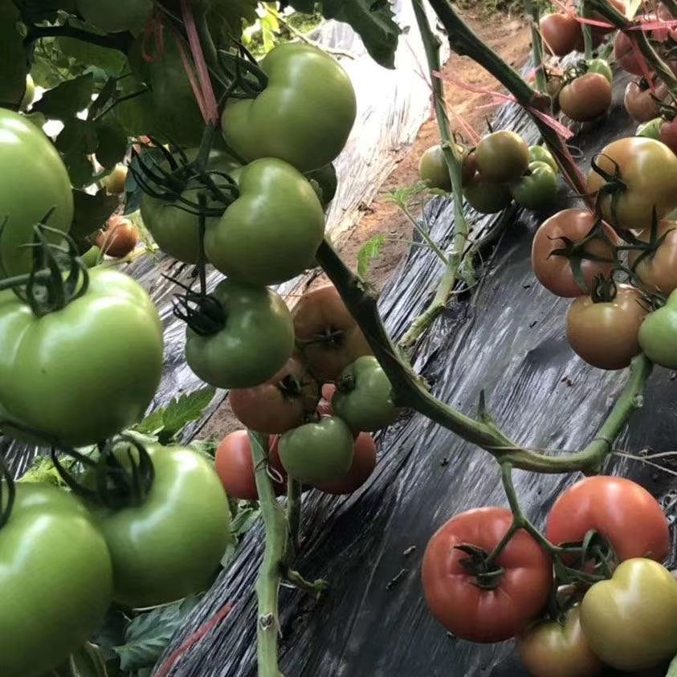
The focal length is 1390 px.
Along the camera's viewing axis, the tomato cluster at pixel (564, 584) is 35.4 inches out.
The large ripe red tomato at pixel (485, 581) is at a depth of 34.3 inches.
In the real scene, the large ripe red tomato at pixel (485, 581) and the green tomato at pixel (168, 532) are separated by 12.8 inches, point to point.
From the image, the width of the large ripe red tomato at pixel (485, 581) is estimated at 3.3 inches.
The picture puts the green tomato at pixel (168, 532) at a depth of 23.5 inches.
